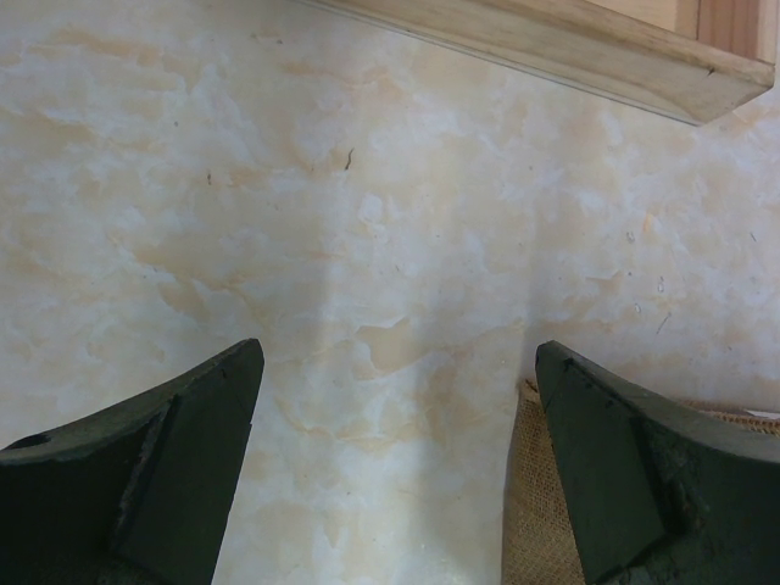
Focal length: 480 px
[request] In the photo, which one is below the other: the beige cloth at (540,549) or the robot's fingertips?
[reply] The beige cloth at (540,549).
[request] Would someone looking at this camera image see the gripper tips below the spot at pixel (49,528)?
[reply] No.
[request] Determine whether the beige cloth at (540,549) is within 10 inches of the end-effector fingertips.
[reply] Yes.
